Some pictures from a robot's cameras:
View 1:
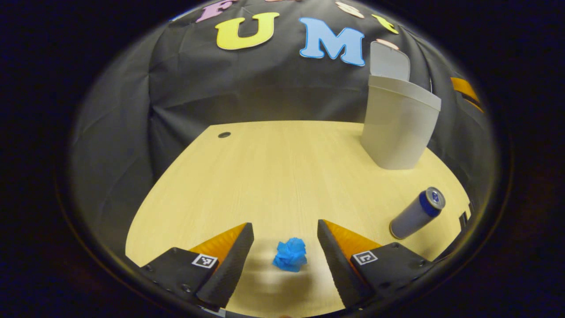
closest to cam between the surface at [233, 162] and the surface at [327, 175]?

the surface at [327, 175]

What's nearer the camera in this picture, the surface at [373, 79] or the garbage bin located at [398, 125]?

the garbage bin located at [398, 125]

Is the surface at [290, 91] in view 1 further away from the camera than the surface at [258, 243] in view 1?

yep

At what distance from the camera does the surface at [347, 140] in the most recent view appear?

53.7cm

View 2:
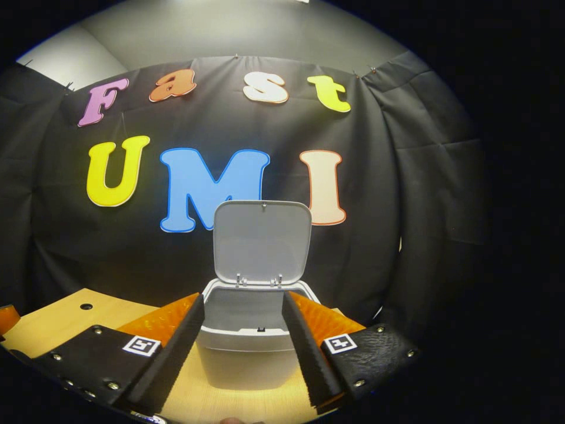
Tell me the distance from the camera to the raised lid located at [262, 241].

36.3cm

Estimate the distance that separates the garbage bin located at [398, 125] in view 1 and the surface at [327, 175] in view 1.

26.7cm

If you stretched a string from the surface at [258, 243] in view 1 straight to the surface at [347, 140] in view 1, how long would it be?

52.6cm

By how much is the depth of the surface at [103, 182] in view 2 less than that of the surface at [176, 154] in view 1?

36.9cm

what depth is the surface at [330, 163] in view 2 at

65.0cm

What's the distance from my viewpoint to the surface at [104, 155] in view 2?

42.3cm

